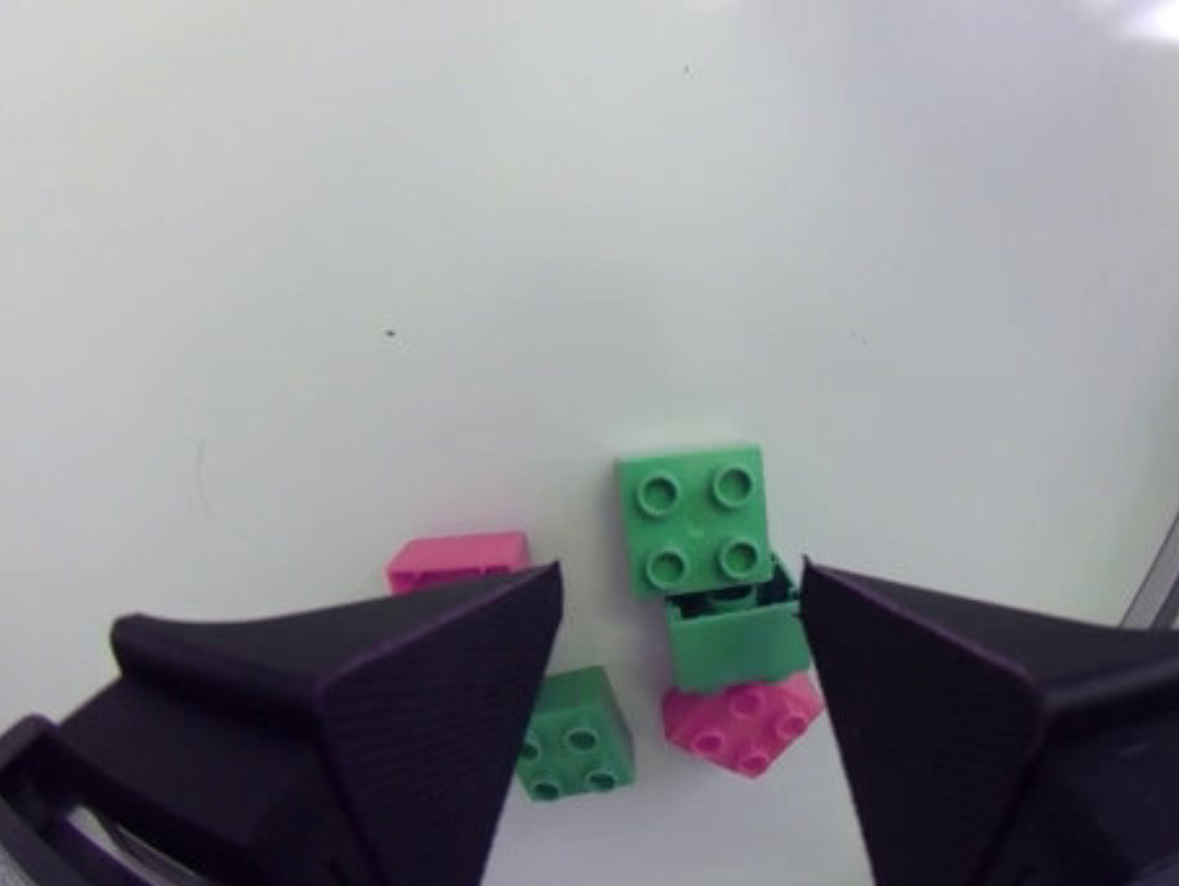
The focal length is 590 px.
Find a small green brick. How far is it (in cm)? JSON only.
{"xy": [736, 627], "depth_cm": 12.2}
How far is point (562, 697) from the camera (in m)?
0.141
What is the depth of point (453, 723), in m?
0.077
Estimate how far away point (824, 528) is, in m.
0.154
